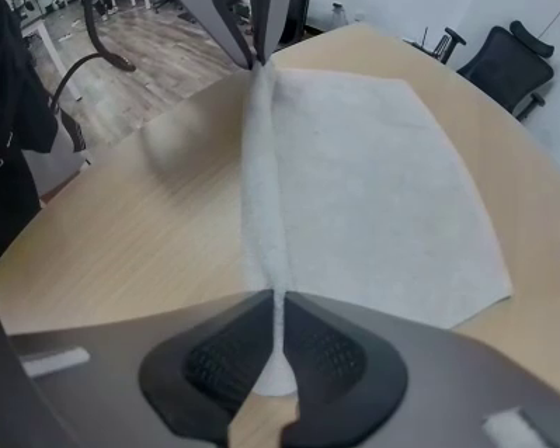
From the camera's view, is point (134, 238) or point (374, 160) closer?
point (134, 238)

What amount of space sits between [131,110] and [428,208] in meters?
1.720

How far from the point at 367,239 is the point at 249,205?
90mm

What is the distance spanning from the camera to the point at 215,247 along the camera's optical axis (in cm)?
14.1

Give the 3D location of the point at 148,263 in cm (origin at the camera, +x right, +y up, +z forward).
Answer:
(-8.9, -2.9, 13.3)

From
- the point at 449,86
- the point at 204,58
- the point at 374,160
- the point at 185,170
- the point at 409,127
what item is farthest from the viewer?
the point at 204,58

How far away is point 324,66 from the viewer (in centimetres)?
23.5

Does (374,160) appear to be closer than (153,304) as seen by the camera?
No

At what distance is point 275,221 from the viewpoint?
0.147 metres

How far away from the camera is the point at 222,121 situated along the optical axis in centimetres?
18.2

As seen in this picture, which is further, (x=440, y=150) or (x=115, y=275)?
(x=440, y=150)

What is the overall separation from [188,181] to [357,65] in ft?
0.939

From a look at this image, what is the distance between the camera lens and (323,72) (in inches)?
9.02

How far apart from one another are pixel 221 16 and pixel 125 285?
22.6cm

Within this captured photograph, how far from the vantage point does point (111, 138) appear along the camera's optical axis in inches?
42.25

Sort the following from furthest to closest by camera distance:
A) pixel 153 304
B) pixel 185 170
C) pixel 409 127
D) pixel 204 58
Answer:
1. pixel 204 58
2. pixel 409 127
3. pixel 185 170
4. pixel 153 304

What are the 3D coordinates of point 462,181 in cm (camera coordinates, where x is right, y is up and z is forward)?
(19.8, 3.8, 18.5)

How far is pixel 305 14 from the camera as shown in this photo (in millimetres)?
1262

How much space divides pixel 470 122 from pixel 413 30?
186.2 centimetres

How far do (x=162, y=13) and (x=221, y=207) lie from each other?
12.382 ft

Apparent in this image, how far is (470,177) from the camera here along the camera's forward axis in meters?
0.189

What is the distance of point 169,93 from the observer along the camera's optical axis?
1.246m

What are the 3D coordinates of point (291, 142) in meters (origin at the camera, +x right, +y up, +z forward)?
(0.010, 0.072, 0.179)
